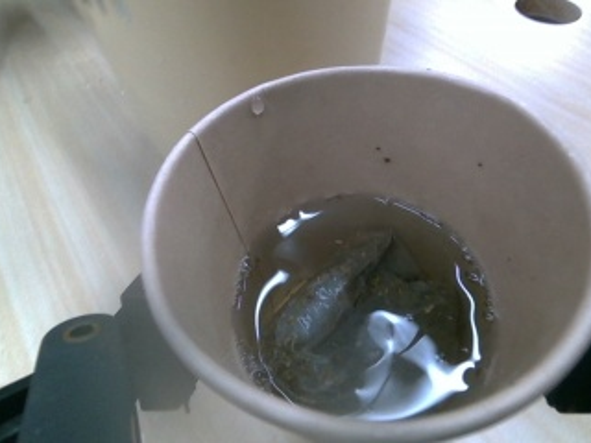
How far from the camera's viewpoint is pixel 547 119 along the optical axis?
0.233 m

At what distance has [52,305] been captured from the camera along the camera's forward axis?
0.594ft

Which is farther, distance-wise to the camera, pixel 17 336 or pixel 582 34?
pixel 582 34

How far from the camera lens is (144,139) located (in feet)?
0.801

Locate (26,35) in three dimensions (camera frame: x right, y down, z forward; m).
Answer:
(-0.212, -0.147, 0.326)

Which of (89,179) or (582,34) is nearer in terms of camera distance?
(89,179)

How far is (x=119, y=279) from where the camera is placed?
7.35 inches

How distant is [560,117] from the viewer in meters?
0.234

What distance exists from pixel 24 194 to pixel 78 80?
0.105 m

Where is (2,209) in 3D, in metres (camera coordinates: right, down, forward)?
(-0.154, -0.006, 0.218)

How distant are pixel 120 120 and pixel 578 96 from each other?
0.950 ft

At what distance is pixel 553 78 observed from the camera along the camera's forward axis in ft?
0.843

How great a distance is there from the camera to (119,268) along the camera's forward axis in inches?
7.50

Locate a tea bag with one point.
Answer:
(331, 296)

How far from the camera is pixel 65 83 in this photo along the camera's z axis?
0.284m

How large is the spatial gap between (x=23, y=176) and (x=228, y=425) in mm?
184

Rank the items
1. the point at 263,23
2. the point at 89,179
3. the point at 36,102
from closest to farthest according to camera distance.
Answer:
1. the point at 263,23
2. the point at 89,179
3. the point at 36,102

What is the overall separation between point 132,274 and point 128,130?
105 millimetres
